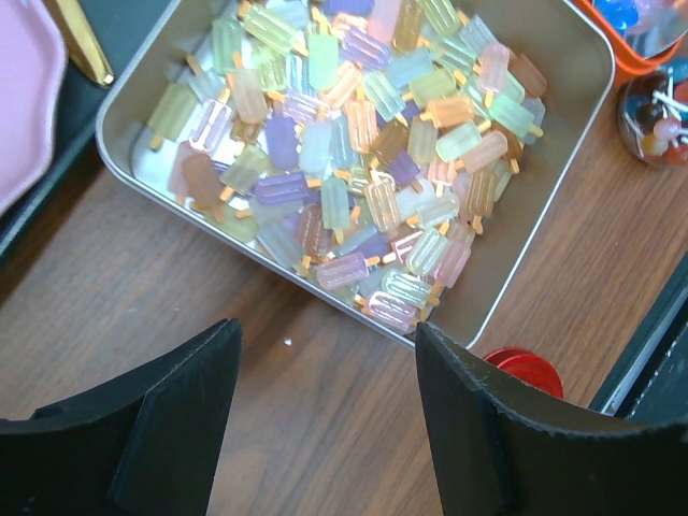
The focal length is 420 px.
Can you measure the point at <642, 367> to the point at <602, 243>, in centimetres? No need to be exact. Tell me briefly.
A string stretched from the point at <642, 367> to the point at <602, 243> would measure 10 centimetres.
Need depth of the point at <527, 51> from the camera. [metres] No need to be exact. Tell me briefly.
The z-distance from the camera to the point at <527, 51> is 0.24 metres.
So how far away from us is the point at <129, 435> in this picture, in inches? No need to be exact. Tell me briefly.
The point at <129, 435> has a depth from the camera of 3 inches.
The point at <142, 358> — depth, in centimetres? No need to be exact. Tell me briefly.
The distance from the camera to the point at <142, 358> is 21 centimetres.
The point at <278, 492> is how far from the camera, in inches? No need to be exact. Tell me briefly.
The point at <278, 492> has a depth from the camera of 9 inches.
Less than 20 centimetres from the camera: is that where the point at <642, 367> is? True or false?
False
